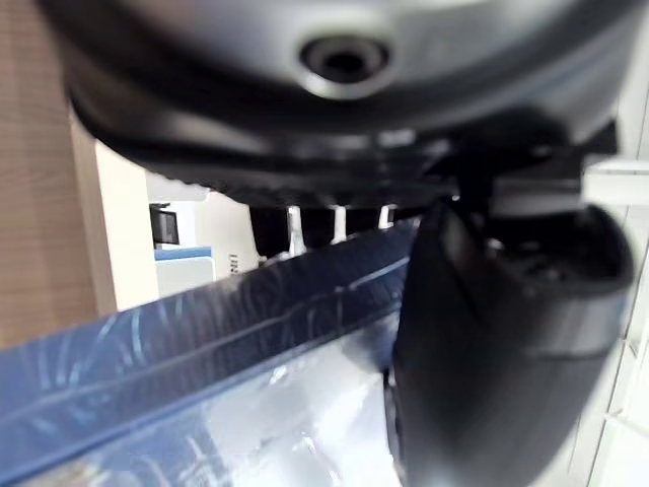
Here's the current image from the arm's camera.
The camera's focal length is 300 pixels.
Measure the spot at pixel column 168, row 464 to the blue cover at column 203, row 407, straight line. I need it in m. 0.018 meters.
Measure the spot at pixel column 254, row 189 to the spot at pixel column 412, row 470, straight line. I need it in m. 0.079 meters.
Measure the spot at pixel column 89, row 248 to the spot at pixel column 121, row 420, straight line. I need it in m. 0.248 meters.
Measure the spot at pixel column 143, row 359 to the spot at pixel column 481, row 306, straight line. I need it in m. 0.077 meters.
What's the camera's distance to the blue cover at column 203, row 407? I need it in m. 0.075 meters.
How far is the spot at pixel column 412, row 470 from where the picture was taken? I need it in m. 0.076 meters.
